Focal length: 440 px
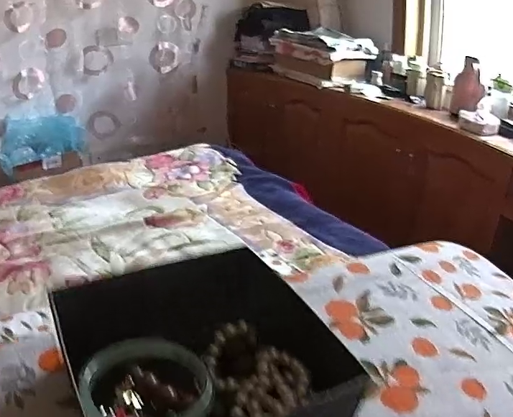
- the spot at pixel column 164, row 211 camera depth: 1.13 m.
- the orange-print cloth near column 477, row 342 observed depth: 0.31 m.
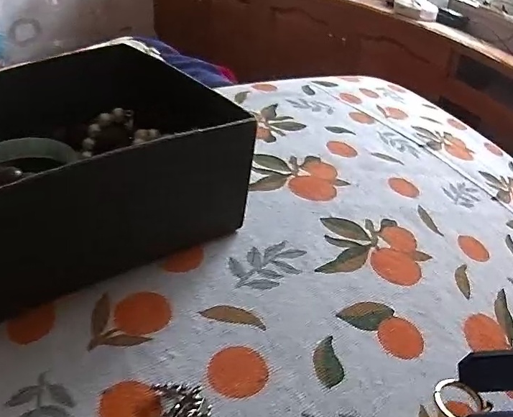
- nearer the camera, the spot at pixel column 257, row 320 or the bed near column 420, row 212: The spot at pixel column 257, row 320.
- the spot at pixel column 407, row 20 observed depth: 1.23 m.
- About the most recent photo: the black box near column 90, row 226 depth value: 0.15 m.
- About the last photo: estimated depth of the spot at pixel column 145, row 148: 0.14 m.
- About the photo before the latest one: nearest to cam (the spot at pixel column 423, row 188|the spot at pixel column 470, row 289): The spot at pixel column 470, row 289.
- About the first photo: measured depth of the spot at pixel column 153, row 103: 2.07 m.
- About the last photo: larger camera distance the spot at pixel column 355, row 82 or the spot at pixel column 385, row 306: The spot at pixel column 355, row 82.
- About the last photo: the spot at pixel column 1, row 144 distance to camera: 0.20 m.
